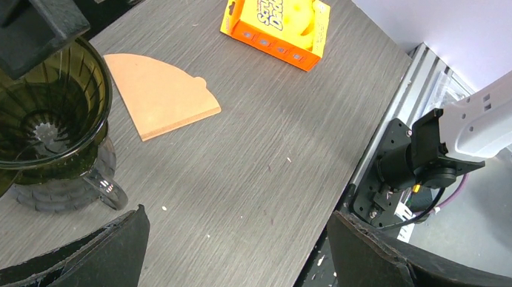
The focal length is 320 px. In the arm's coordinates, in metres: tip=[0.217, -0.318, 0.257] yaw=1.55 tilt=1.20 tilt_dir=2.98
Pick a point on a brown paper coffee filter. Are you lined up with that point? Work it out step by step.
Brown paper coffee filter: at (169, 100)
Where the gripper would land if it went straight down: (169, 253)
Error right in the image ≈ -0.015 m
Error up in the image ≈ 0.192 m
Image right, in the arm's axes = (cos(yaw), sin(yaw)) = (cos(1.55), sin(1.55)) = (0.021, 1.000)
Image up, in the arm's axes = (-sin(yaw), cos(yaw)) = (-1.000, 0.021)
Move = error right × image right + error up × image up = -0.015 × (0.021, 1.000) + 0.192 × (-1.000, 0.021) = (-0.192, -0.011) m
Goal = tip + move = (0.217, -0.318) + (-0.192, -0.011) = (0.025, -0.329) m
Length of the move = √((-0.192)² + (-0.011)²) = 0.192 m
Lined up (within 0.02 m)? 0.192 ≥ 0.02, so no
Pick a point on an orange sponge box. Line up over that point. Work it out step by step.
Orange sponge box: at (280, 26)
Where the gripper would land if it went straight down: (169, 253)
Error right in the image ≈ 0.125 m
Error up in the image ≈ 0.317 m
Image right, in the arm's axes = (cos(yaw), sin(yaw)) = (cos(1.55), sin(1.55)) = (0.021, 1.000)
Image up, in the arm's axes = (-sin(yaw), cos(yaw)) = (-1.000, 0.021)
Move = error right × image right + error up × image up = 0.125 × (0.021, 1.000) + 0.317 × (-1.000, 0.021) = (-0.314, 0.132) m
Goal = tip + move = (0.217, -0.318) + (-0.314, 0.132) = (-0.097, -0.186) m
Length of the move = √((-0.314)² + 0.132²) = 0.341 m
Lined up before moving (within 0.02 m)? 0.341 ≥ 0.02, so no
